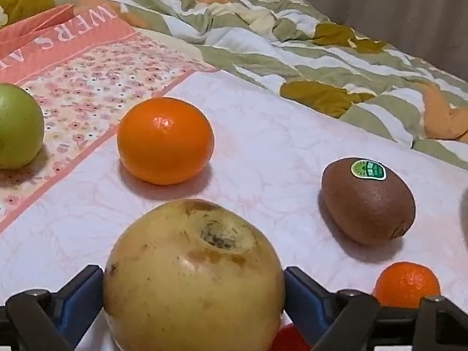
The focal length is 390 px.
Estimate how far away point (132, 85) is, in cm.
32.3
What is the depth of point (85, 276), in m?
0.12
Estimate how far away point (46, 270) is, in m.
0.18
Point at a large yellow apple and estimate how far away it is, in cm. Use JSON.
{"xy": [191, 278], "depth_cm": 10.8}
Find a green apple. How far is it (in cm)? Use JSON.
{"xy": [3, 124], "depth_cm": 20.2}
